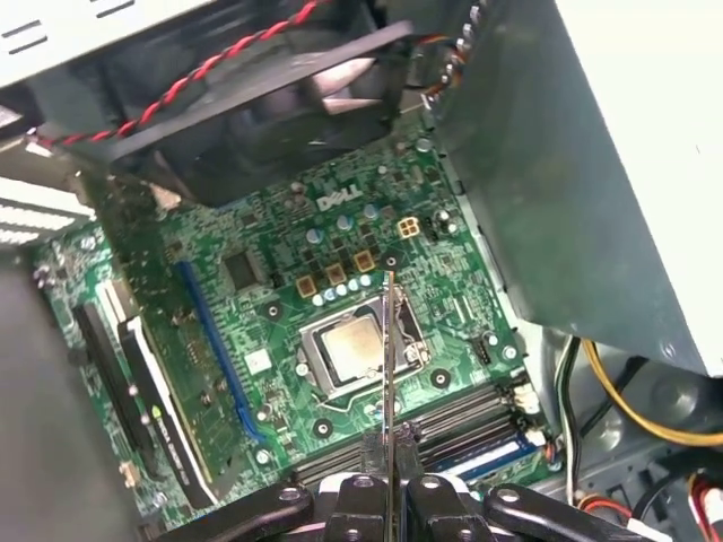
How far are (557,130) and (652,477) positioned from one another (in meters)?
0.238

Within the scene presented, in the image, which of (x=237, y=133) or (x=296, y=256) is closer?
(x=237, y=133)

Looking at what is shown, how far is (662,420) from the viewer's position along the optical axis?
27.8 cm

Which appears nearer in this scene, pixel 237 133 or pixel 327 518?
pixel 327 518

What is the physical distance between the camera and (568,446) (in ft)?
0.847

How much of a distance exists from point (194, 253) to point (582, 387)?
24.9cm

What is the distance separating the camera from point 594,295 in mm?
168

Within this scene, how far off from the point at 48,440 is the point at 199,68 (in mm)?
215

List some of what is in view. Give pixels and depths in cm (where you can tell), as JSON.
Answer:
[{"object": "processor socket", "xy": [345, 357], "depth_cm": 25.9}, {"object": "strip", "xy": [390, 361]}]

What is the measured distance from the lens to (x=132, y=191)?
23.2 centimetres

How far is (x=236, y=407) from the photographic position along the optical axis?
24.9cm

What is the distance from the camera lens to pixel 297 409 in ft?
0.866

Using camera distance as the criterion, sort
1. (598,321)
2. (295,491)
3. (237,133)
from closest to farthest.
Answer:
(295,491)
(237,133)
(598,321)

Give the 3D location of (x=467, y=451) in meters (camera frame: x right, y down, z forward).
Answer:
(0.061, 0.100, 0.255)

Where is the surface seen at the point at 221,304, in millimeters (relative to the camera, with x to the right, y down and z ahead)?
(-81, 16, 263)

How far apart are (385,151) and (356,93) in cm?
9.6

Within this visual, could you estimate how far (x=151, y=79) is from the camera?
4.79 inches

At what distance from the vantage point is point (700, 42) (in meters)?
0.121
